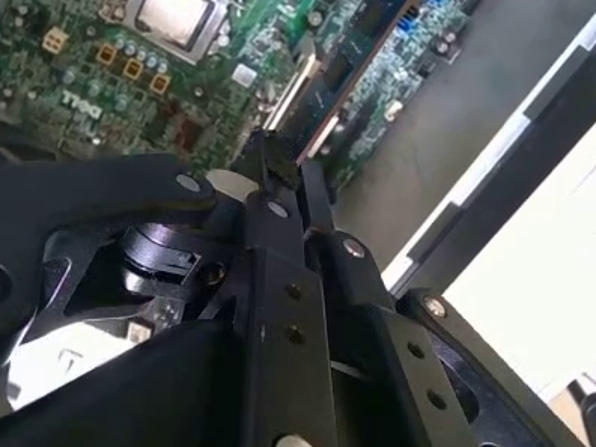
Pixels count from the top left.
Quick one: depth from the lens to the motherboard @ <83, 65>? 36.1 cm
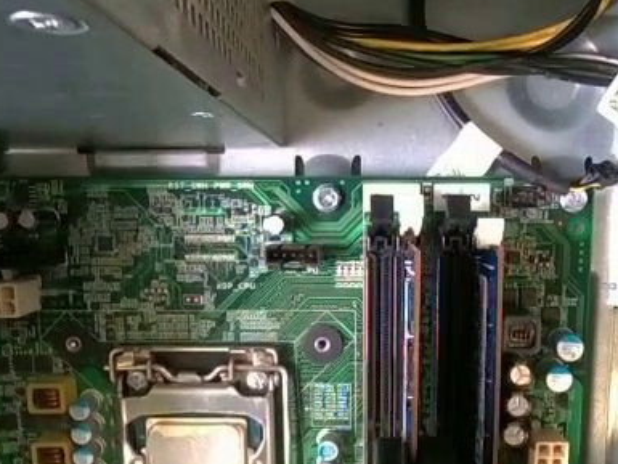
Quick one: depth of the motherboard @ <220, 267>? 19.0 cm
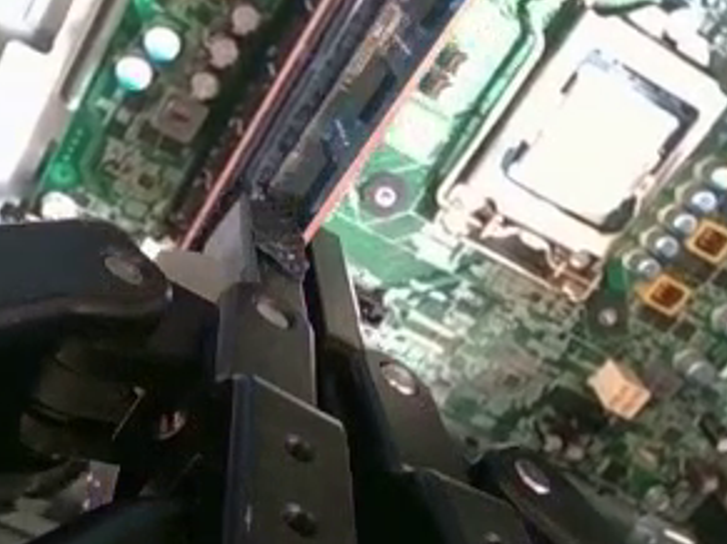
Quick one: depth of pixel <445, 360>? 28.7 cm
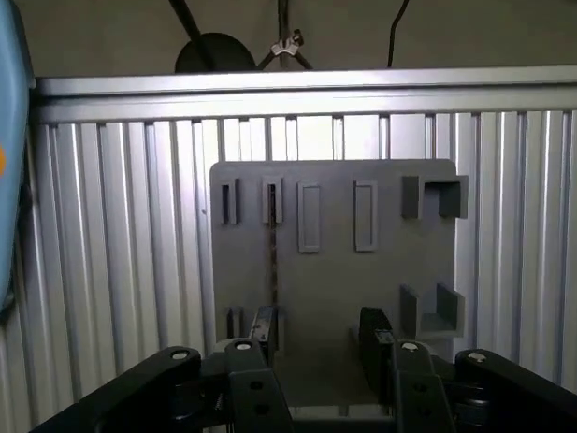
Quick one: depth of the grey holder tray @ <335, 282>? 31.5 cm
